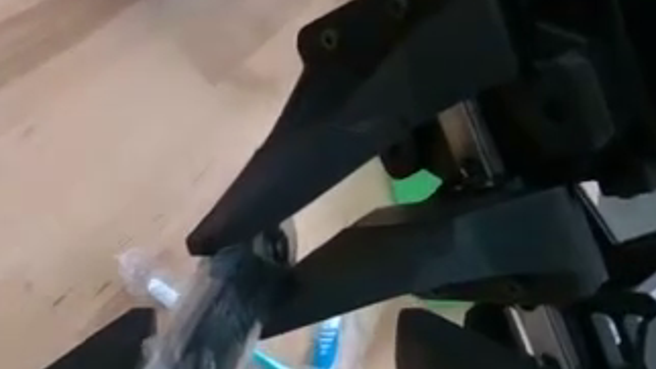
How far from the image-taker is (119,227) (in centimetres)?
31.1

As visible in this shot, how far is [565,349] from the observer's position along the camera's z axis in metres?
0.186

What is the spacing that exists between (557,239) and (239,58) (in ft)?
1.018

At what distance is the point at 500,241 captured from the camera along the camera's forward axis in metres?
0.155

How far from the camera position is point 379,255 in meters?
0.146

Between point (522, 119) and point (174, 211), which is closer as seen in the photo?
point (522, 119)

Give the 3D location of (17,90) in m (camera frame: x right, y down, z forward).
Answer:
(-0.148, -0.045, 0.298)

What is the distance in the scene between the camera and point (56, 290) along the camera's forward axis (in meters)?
0.274

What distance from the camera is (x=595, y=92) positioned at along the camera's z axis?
0.164 metres

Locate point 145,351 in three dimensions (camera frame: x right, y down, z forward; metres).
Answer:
(-0.026, 0.023, 0.088)

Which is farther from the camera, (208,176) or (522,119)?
(208,176)

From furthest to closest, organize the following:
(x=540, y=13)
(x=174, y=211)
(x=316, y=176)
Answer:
(x=174, y=211)
(x=540, y=13)
(x=316, y=176)

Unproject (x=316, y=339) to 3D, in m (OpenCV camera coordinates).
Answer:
(-0.008, 0.090, 0.381)

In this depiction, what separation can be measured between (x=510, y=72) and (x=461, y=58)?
0.011 metres

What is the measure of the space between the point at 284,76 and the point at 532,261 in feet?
1.071

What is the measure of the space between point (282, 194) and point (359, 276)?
25 mm

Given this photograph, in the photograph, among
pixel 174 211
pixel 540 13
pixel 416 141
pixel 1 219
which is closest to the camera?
pixel 540 13

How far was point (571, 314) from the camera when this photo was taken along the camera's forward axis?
0.609ft

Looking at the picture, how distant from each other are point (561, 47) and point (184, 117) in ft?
0.817

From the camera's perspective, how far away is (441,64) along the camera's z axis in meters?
0.149

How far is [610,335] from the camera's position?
0.181 m

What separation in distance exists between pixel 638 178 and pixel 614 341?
0.139 ft

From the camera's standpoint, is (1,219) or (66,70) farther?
(66,70)
